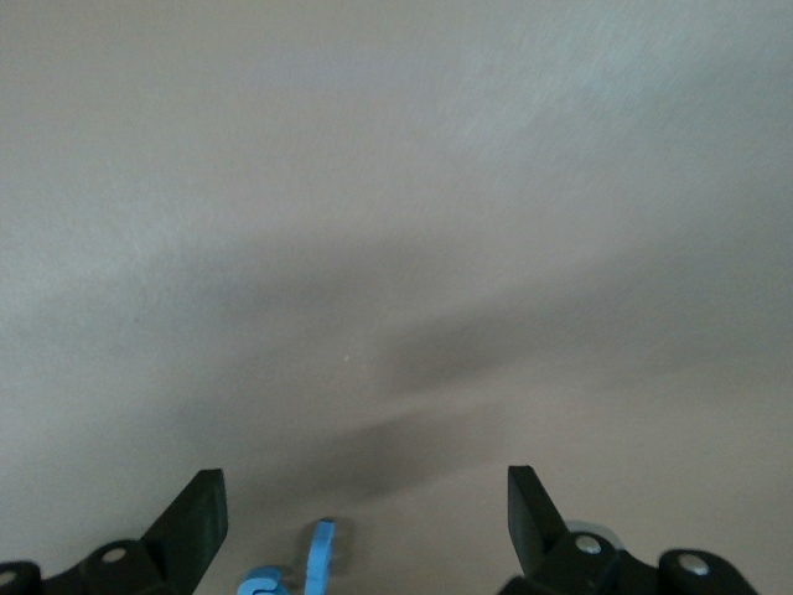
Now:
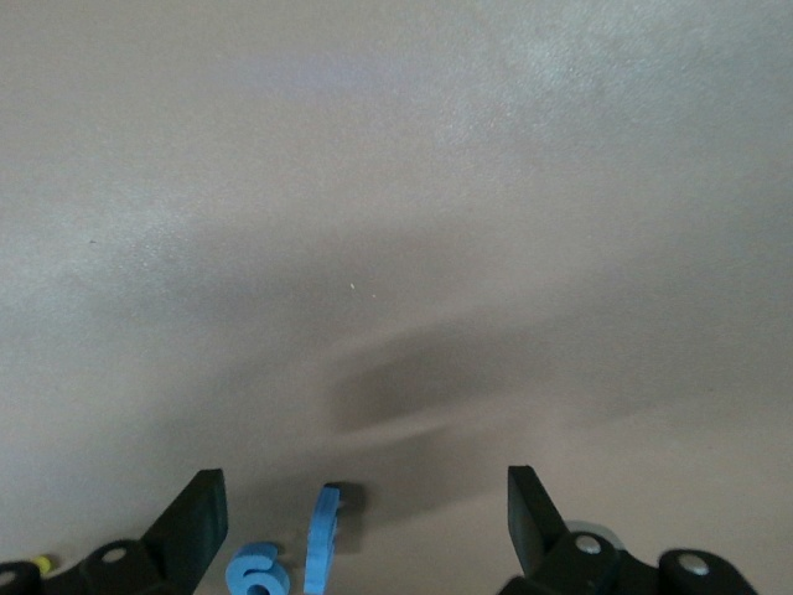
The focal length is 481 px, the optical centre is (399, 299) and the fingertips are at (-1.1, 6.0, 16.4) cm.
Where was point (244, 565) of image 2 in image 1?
[252, 586]
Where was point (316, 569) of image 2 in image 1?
[314, 590]
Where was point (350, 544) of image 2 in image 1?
[343, 569]
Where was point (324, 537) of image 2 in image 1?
[321, 564]
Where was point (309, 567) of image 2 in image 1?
[307, 588]
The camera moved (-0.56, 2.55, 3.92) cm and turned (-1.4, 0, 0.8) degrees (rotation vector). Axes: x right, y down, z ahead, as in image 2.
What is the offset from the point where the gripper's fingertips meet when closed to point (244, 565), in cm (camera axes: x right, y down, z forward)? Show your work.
Same point in image 1: (252, 586)
Lens distortion: small, but there's too little parallax to triangulate reliably
Depth by eye: about 20.5 cm
Right of the camera: about -6.7 cm
Down from the camera: about 11.5 cm
Offset = (right, down, depth) - fingertips = (-6.7, 11.5, 20.5) - (-1.1, 6.0, 16.4) = (-5.6, 5.5, 4.1) cm
Between the fingers? no
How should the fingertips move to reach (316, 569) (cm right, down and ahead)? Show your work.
Same point in image 1: (314, 590)
Lens distortion: small
With the camera's turn undone = (314, 590) rotated by (1.4, 0, -0.8) degrees = (319, 575)
Shift in y = 575 - 569 = 6 px, too small to triangulate
Depth by eye: about 18.5 cm
Right of the camera = (x - centre x) * depth / focal length = (316 - 399) * 18.5 / 481 = -3.2 cm
Down from the camera = (y - centre y) * depth / focal length = (569 - 299) * 18.5 / 481 = 10.4 cm
Offset = (right, down, depth) - fingertips = (-3.2, 10.4, 18.5) - (-1.1, 6.0, 16.4) = (-2.1, 4.4, 2.1) cm
Between the fingers? no
